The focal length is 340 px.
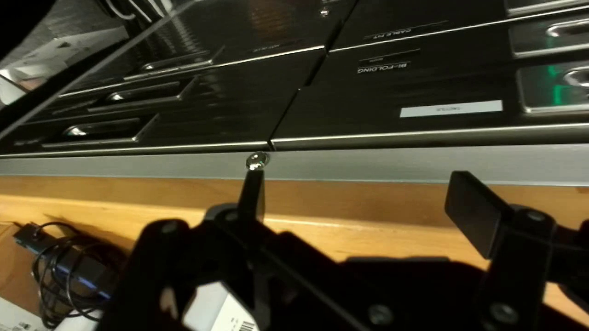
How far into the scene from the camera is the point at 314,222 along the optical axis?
0.741 ft

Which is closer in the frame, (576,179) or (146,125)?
(576,179)

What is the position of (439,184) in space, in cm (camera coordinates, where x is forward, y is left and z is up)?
(20.9, -8.9, -1.1)

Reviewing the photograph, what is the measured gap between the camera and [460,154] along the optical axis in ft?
0.722

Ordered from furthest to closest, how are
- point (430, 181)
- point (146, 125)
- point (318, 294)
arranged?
point (146, 125), point (430, 181), point (318, 294)

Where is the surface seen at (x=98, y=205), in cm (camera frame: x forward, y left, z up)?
(34.0, 19.9, -4.0)

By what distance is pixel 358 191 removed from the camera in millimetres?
228

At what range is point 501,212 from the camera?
4.90 inches

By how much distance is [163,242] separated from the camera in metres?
0.098

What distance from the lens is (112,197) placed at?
33.5cm

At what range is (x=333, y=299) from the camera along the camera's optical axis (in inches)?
2.80

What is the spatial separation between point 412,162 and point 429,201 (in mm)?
35

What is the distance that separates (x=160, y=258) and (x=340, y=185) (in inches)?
6.37

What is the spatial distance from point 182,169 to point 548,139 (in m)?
0.284

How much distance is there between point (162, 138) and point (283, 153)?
168mm

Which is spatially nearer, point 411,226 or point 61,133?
point 411,226

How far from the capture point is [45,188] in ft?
1.334

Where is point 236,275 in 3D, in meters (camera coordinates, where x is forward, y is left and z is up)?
(0.116, 0.021, -0.038)

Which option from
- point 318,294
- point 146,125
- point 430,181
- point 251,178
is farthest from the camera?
point 146,125

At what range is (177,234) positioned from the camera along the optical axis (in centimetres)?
10.3

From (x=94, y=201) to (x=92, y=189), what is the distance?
0.079 feet

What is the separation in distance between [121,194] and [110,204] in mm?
14

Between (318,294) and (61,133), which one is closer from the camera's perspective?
(318,294)
